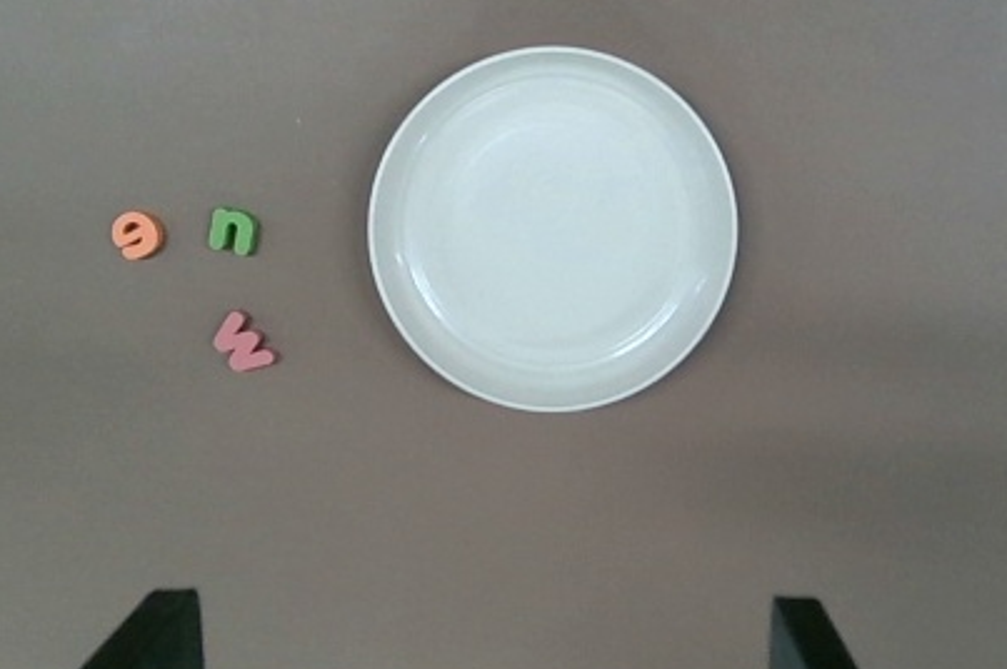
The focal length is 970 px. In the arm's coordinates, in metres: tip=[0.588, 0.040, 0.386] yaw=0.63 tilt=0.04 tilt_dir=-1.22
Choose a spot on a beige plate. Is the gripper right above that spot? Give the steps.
Beige plate: at (553, 230)
Going straight down, the gripper lands at: (539, 267)
Gap right in the picture ≈ 0.008 m
Gap up in the picture ≈ 0.021 m
Picture right, in the arm's axes = (cos(yaw), sin(yaw)) = (cos(0.63), sin(0.63)) = (0.808, 0.589)
Picture up, in the arm's axes = (-sin(yaw), cos(yaw)) = (-0.589, 0.808)
Move = gap right · picture right + gap up · picture up = 0.008 · (0.808, 0.589) + 0.021 · (-0.589, 0.808) = (-0.006, 0.022) m
Goal = tip + move = (0.588, 0.040) + (-0.006, 0.022) = (0.582, 0.062) m
Distance to move = √((-0.006)² + 0.022²) = 0.023 m
Lined up (within 0.02 m)? 0.023 ≥ 0.02, so no
